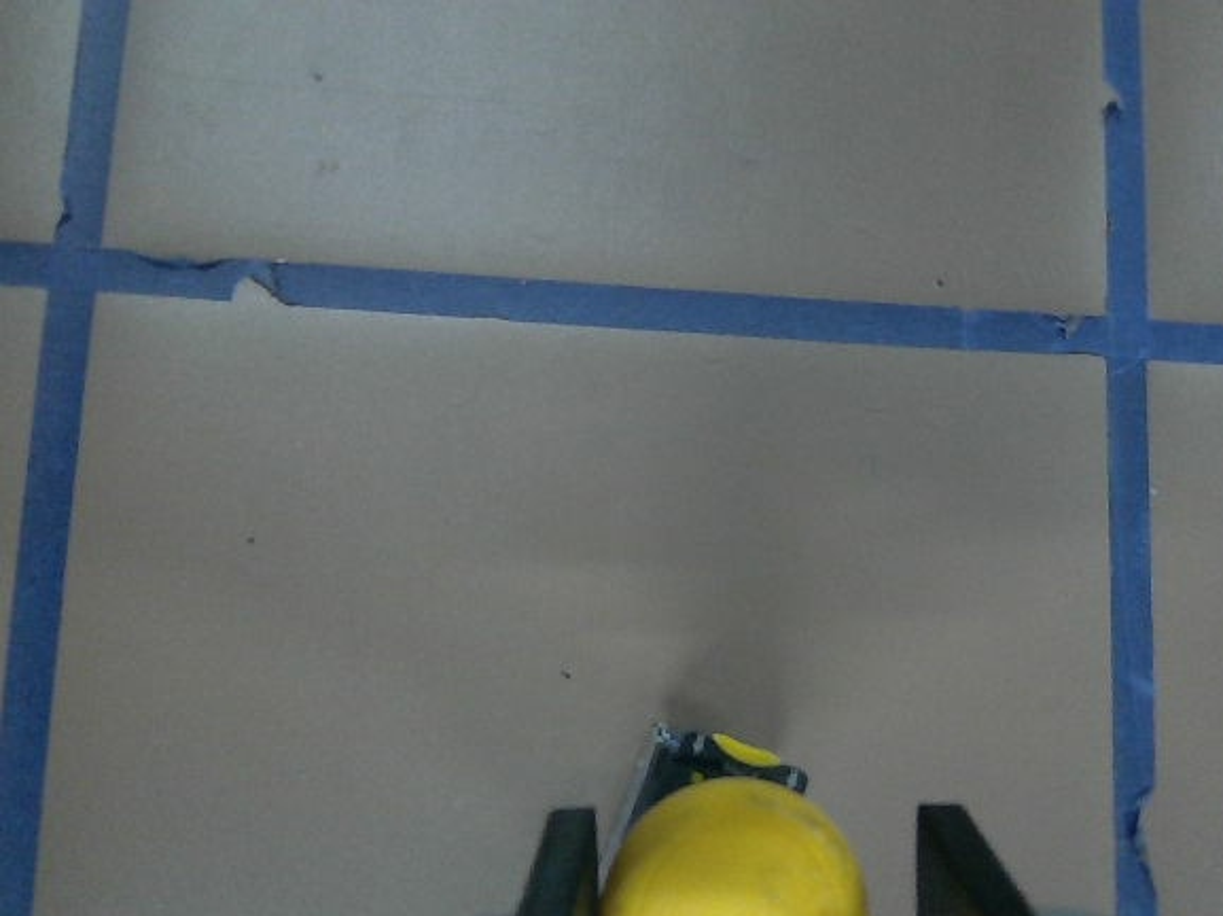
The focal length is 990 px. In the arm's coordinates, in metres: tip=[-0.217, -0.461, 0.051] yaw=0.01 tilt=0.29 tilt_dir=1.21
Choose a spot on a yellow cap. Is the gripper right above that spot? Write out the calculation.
Yellow cap: pixel (736, 891)
Spot straight below the gripper: (755, 864)
Offset right in the image: about -0.006 m
Offset up in the image: about 0.000 m
Image right, in the arm's axes = (cos(yaw), sin(yaw)) = (cos(0.01), sin(0.01)) = (1.000, 0.010)
Image up, in the arm's axes = (-sin(yaw), cos(yaw)) = (-0.010, 1.000)
Move = offset right * image right + offset up * image up = -0.006 * (1.000, 0.010) + 0.000 * (-0.010, 1.000) = (-0.006, 0.000) m
Goal = tip + move = (-0.217, -0.461) + (-0.006, 0.000) = (-0.223, -0.461) m
Distance to move = sqrt((-0.006)^2 + 0.000^2) = 0.006 m
Lined up (within 0.02 m)? 0.006 < 0.02, so yes
